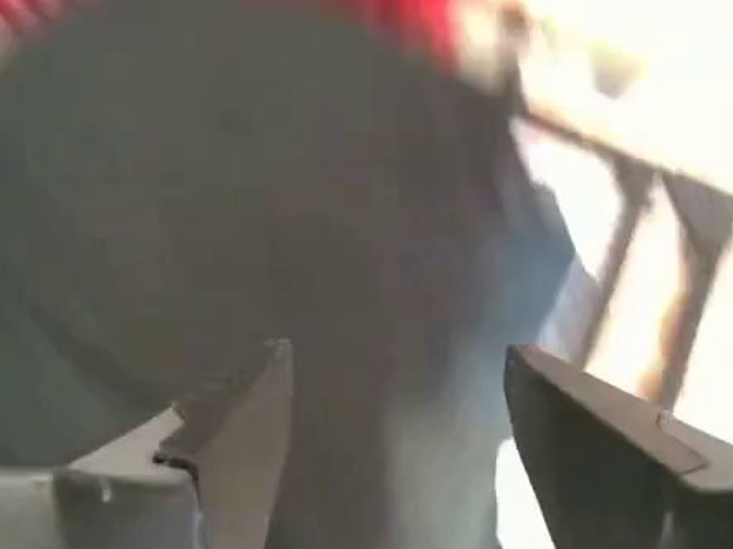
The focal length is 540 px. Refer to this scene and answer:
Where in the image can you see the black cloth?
(230, 207)

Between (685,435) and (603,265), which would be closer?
(685,435)

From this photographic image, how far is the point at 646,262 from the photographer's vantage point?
35.7 cm

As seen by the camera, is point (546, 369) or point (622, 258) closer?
point (546, 369)

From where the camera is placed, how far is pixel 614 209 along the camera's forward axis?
369 mm

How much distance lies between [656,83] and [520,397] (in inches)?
15.20

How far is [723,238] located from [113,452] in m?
0.406

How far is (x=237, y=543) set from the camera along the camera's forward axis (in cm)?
7.2

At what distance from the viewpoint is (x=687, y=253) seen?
35.9cm

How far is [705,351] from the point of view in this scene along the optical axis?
340 millimetres

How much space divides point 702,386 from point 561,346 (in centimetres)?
8.8

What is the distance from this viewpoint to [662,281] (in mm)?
353

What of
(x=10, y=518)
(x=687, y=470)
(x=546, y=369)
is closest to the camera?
(x=10, y=518)

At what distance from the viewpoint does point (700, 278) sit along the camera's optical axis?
354 mm

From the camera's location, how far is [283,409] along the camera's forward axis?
0.099m

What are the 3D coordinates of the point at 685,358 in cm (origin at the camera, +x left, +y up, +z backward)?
(-19.8, -5.2, -33.8)

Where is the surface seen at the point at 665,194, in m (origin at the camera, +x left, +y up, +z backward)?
(-0.205, 0.055, -0.372)
